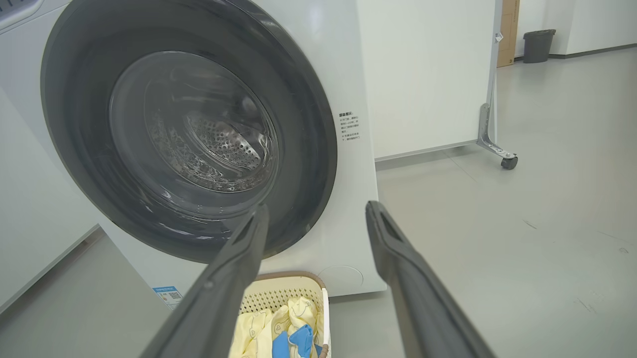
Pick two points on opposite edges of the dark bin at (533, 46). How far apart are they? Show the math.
Actual size ≈ 26.1 cm
Endpoints: (524, 46), (550, 46)
Apparent size = 550 - 524 = 26 px
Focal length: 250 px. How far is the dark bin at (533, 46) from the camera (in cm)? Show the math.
Distance = focal length × actual size / apparent size = 250 × 26.1 / 26 = 251.0 cm
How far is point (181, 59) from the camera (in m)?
0.355
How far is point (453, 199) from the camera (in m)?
0.873
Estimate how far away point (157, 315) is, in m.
0.690
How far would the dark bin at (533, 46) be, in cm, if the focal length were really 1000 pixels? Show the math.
Distance = focal length × actual size / apparent size = 1000 × 26.1 / 26 = 1003.8 cm
